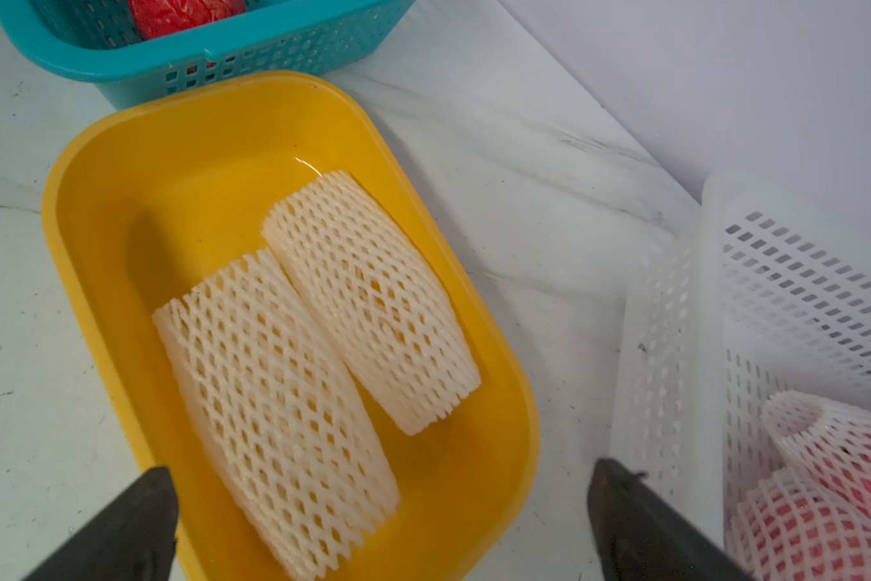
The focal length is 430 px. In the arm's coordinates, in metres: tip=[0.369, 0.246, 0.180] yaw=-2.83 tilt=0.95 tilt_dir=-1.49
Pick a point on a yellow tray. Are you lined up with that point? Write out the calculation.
Yellow tray: pixel (103, 209)
Going straight down, the gripper lands at: (304, 476)
Offset right in the image ≈ -0.111 m
Offset up in the image ≈ 0.112 m
Image right, in the arm's axes = (cos(yaw), sin(yaw)) = (cos(-2.83), sin(-2.83)) = (-0.952, -0.307)
Image up, in the arm's axes = (-sin(yaw), cos(yaw)) = (0.307, -0.952)
Move = offset right * image right + offset up * image up = -0.111 * (-0.952, -0.307) + 0.112 * (0.307, -0.952) = (0.140, -0.073) m
Goal = tip + move = (0.369, 0.246) + (0.140, -0.073) = (0.509, 0.173) m
Length of the move = sqrt(0.140^2 + (-0.073)^2) = 0.158 m
Lined up (within 0.02 m)? 0.158 >= 0.02, so no
